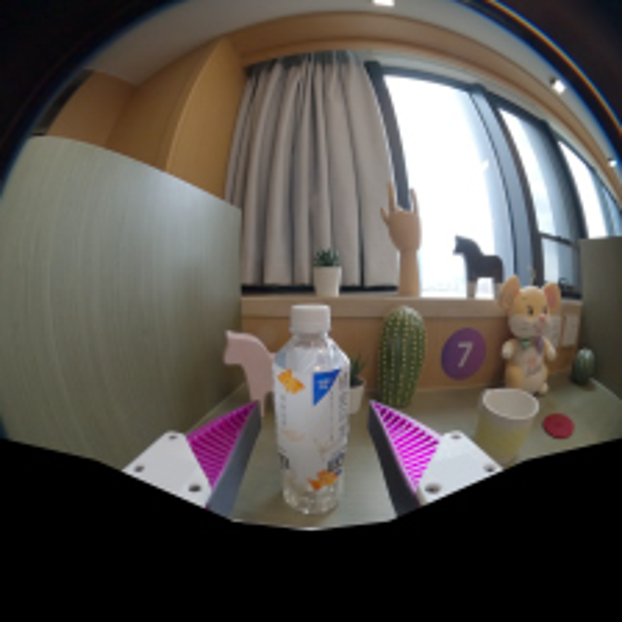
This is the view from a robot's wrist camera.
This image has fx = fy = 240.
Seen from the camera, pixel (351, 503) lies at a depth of 199 mm.
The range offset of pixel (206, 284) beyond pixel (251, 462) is 131 mm.
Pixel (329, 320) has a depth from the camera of 184 mm.
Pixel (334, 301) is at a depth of 491 mm.
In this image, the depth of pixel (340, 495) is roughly 200 mm.
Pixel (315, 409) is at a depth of 167 mm.
